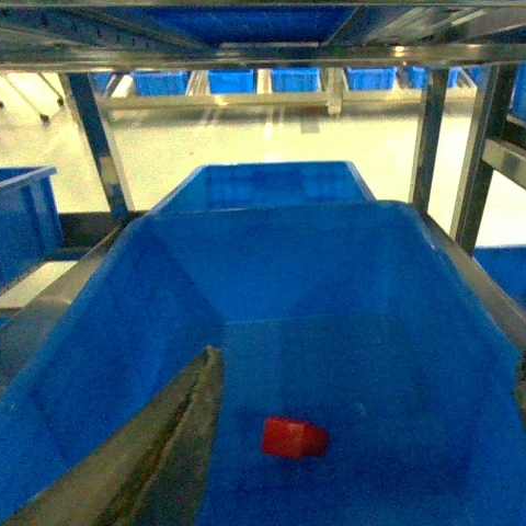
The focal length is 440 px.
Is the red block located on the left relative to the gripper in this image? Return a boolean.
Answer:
True
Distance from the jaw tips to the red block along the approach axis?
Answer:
Approx. 18.8 centimetres
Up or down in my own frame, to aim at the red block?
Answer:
Down
